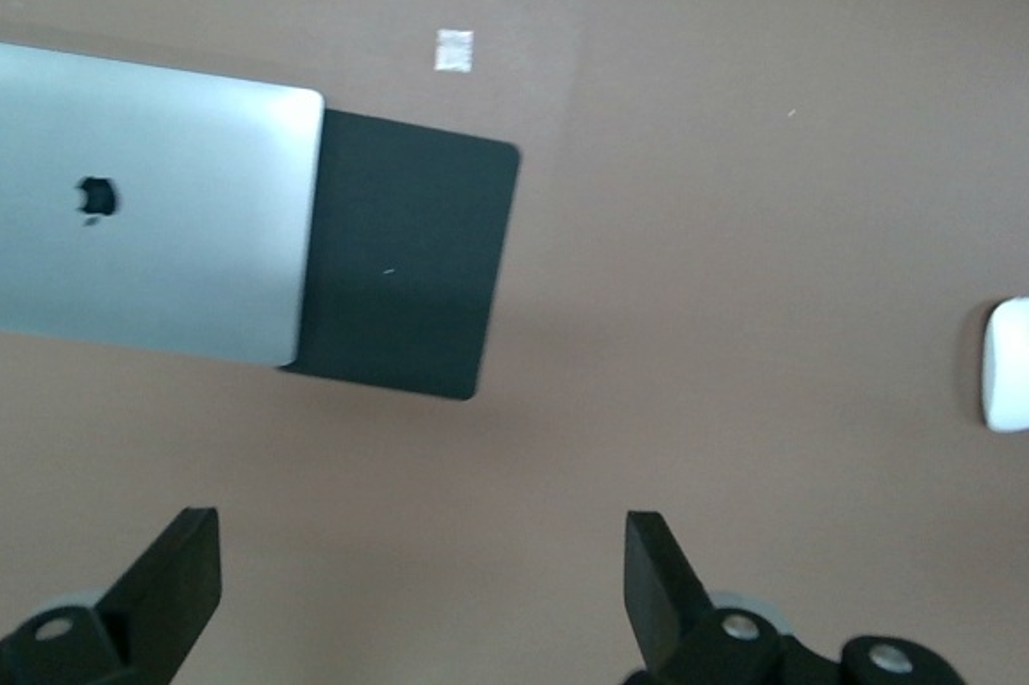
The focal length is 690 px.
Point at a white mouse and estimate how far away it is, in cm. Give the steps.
Location: (1003, 325)
Edge pixels: (1005, 302), (1005, 430)
Apparent size = 430 − 302 = 128 px
True size ≈ 10.9 cm
Depth = focal length × true size / apparent size = 690 × 10.9 / 128 = 58.8 cm
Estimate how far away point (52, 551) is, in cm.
55.8
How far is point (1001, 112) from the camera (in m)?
0.537
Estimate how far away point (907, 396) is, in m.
0.573
